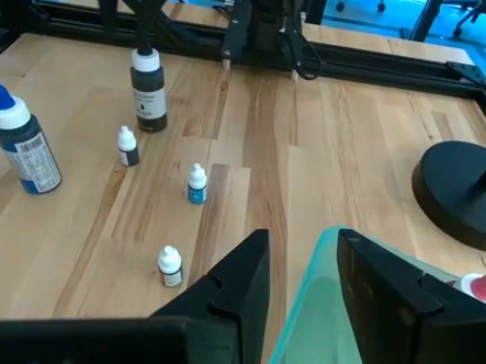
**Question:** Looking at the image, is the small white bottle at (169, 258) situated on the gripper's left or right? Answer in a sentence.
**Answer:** Measured against the claw, the small white bottle at (169, 258) lies left.

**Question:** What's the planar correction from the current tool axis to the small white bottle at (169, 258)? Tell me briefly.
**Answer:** Move the gripper 9.3 cm left and 10.0 cm down.

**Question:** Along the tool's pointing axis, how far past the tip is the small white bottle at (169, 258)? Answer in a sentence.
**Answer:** For the fingertips to be even with the small white bottle at (169, 258), the arm must advance 14.8 cm.

